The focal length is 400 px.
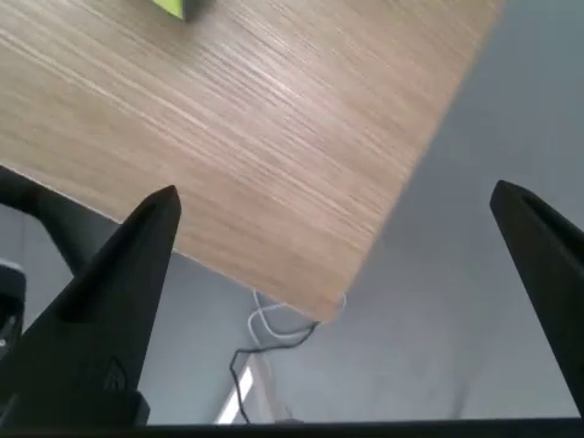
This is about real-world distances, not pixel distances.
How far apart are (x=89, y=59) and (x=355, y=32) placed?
156mm

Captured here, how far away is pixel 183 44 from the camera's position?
224 mm

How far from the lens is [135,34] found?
0.714ft

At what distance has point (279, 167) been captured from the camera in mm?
244

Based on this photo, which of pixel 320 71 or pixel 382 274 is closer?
pixel 320 71

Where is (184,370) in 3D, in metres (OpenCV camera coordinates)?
(-0.270, 0.382, 1.008)

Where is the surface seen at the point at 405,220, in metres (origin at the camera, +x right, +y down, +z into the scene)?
(0.317, 0.004, 1.095)

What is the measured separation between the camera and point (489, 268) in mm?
1185

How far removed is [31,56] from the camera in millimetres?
207

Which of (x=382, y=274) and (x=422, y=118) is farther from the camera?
(x=382, y=274)

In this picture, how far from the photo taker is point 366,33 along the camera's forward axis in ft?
0.820

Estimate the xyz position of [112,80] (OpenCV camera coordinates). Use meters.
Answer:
(-0.097, -0.075, 0.217)

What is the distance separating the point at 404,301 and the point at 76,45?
1.058m

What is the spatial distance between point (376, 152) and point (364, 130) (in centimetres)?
1.7

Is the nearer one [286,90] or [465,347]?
[286,90]

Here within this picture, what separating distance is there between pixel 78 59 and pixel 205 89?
66mm

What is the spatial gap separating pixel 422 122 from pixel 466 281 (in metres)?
1.030

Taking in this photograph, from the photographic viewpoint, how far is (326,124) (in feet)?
0.815

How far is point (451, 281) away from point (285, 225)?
3.405 feet

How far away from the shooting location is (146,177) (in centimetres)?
22.6

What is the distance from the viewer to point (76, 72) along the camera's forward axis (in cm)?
21.3
